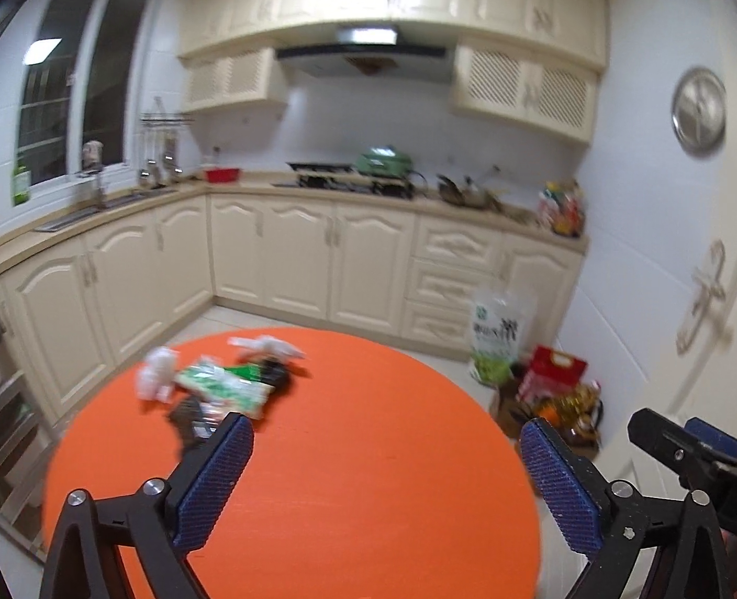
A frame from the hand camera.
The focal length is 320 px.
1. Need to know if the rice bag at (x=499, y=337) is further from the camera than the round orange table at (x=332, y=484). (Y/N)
Y
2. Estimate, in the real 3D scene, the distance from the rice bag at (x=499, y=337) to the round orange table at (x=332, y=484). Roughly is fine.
1.5 m
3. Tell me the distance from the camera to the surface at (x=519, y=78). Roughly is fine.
1.4 m
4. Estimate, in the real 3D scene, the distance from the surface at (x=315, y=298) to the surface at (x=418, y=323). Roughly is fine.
0.6 m
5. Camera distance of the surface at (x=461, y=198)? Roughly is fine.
1.6 m
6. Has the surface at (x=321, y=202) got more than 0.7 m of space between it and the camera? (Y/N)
Y
